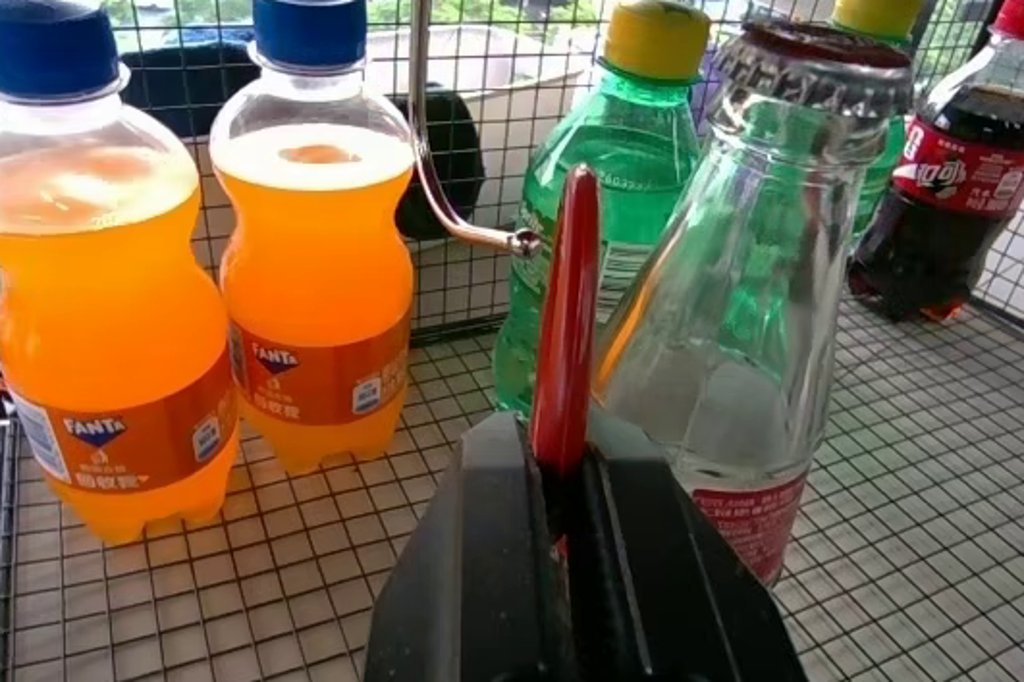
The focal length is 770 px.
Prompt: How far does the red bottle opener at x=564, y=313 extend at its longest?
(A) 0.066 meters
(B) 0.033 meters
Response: B

